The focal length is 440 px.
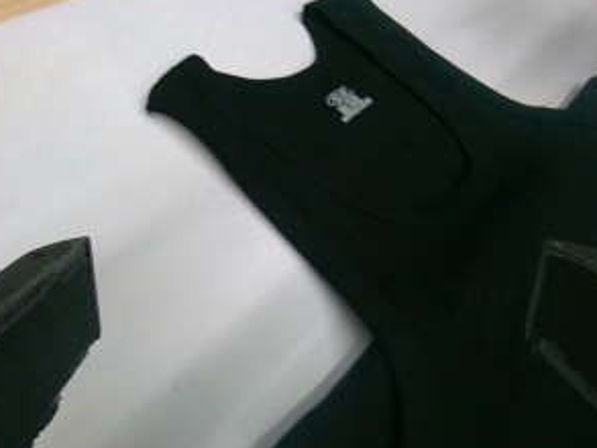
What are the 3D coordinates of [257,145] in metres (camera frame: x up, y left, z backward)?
(0.046, 0.024, -0.257)

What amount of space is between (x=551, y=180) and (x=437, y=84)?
0.101 meters

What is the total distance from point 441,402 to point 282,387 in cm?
7.2

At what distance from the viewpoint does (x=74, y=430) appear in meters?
0.164

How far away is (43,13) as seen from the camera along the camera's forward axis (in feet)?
0.934

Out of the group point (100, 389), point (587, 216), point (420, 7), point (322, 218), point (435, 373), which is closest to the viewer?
point (100, 389)

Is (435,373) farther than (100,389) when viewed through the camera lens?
Yes

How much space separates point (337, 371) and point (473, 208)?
0.133m

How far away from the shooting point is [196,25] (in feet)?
1.020

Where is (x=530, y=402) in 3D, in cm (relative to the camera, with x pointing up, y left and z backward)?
(-8.3, -10.8, -21.1)

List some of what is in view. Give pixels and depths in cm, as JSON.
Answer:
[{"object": "small white label", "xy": [349, 102], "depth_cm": 29.6}]

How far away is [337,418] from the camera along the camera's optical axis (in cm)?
18.3

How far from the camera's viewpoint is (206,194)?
9.27 inches

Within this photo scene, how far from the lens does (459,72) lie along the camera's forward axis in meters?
0.338

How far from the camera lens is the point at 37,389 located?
0.221 ft

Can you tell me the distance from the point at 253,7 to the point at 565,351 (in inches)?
12.93

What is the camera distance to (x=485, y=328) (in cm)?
22.6

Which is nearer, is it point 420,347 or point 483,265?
point 420,347
